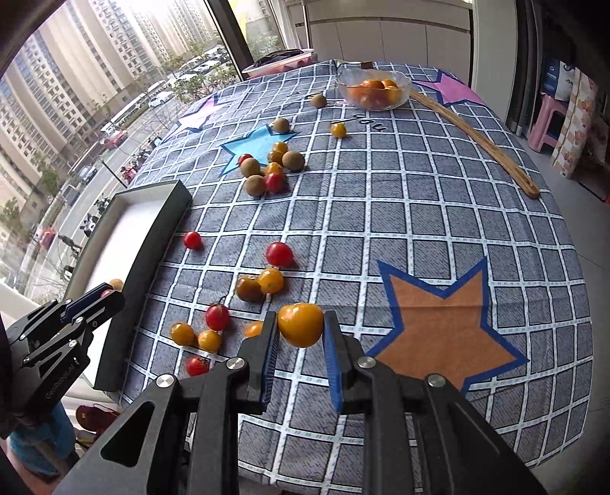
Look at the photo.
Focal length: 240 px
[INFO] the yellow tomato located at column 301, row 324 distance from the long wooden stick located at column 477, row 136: 14 inches
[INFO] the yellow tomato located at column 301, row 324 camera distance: 4 inches
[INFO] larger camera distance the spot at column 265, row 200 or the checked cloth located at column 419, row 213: the spot at column 265, row 200
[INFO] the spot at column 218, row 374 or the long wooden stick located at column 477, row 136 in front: the spot at column 218, row 374
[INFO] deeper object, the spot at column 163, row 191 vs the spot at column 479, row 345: the spot at column 163, row 191
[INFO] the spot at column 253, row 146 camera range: 13 inches
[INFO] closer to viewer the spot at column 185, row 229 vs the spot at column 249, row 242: the spot at column 249, row 242
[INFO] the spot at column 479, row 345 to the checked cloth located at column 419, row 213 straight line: 5 inches
